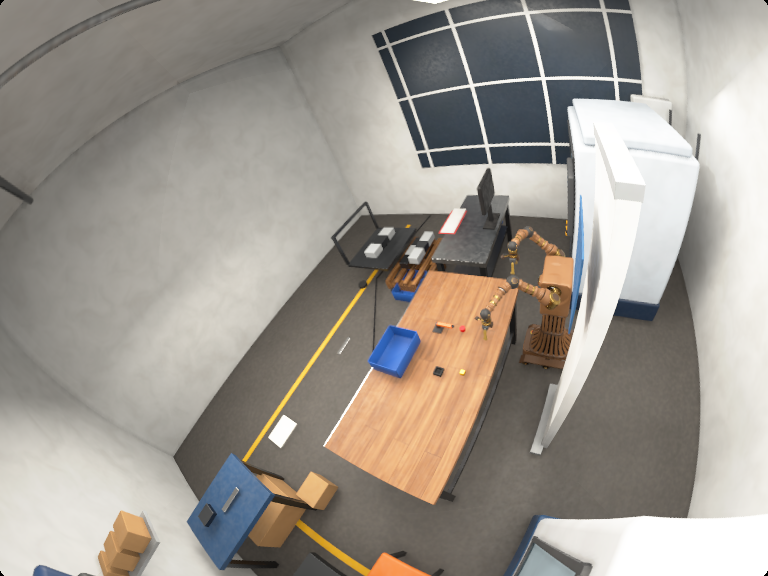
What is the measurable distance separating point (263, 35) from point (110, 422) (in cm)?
576.1

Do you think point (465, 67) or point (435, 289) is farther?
point (465, 67)

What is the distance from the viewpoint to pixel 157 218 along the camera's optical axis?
2857 mm

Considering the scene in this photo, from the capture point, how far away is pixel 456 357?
6.608 feet

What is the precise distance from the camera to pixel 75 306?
2.019 metres

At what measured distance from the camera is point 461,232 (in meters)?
3.158

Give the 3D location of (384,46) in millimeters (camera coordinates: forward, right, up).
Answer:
(3072, 7, 3425)

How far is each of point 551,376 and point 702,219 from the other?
2.608 metres

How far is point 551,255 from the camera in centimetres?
201.1

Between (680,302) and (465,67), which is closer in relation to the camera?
(680,302)

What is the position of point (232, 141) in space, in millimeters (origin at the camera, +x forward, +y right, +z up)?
(3520, -2277, 2202)

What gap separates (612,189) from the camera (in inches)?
20.43

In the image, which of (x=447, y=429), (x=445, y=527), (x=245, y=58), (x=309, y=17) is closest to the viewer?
(x=447, y=429)

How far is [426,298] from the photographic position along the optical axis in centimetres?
254.1

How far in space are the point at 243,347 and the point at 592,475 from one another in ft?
15.849

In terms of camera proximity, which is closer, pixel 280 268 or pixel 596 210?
pixel 596 210

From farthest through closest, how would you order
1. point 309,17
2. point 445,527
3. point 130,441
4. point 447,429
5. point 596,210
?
1. point 309,17
2. point 130,441
3. point 445,527
4. point 447,429
5. point 596,210

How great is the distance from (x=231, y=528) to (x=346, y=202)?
5.640 metres

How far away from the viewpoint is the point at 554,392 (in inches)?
86.68

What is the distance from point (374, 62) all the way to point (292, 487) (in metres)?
5.620

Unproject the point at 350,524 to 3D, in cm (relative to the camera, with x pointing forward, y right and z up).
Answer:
(200.6, -30.8, -217.4)

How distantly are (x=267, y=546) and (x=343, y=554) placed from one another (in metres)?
0.754

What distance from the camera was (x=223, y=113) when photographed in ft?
10.726
